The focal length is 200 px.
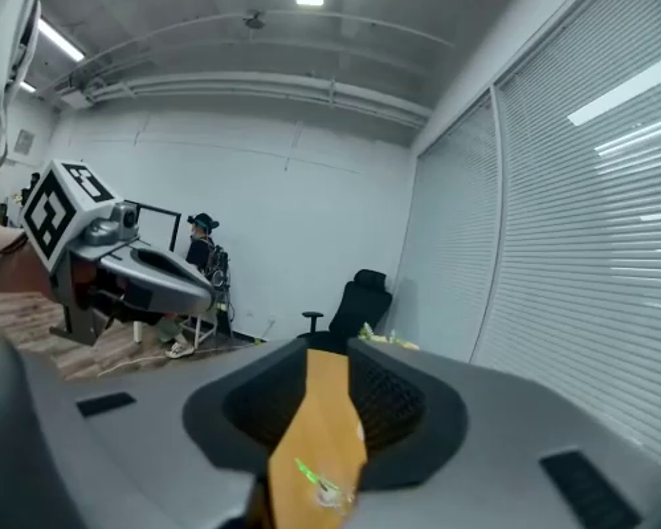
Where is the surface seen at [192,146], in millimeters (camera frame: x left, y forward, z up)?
(1767, 1965, 1478)

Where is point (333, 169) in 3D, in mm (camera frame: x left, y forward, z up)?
(-37, 2052, 1048)

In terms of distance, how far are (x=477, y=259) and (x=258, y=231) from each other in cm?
196.8

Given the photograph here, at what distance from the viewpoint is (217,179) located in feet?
6.62

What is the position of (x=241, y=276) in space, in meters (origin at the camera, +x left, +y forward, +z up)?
(0.992, 2.133, -0.148)

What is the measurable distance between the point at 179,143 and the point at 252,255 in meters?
1.86

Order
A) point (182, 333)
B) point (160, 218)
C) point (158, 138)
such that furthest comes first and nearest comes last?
point (158, 138) → point (182, 333) → point (160, 218)

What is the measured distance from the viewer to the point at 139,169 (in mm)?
1952

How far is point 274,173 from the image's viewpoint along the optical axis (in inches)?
80.25

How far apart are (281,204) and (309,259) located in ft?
2.19

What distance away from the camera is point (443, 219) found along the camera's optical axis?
4.153ft

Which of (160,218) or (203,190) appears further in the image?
(203,190)

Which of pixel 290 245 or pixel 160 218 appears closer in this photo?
pixel 160 218

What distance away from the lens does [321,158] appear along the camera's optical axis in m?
2.04

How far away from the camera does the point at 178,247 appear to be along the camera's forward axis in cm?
204.6

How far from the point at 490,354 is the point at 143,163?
3.95m

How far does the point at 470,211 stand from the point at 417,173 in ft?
3.29

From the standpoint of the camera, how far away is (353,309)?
6.408ft

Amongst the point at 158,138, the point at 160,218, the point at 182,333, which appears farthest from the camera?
the point at 158,138

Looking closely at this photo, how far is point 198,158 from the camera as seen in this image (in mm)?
1983

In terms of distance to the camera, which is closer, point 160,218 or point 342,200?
point 160,218

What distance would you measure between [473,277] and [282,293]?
5.843ft

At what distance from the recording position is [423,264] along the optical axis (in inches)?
57.12
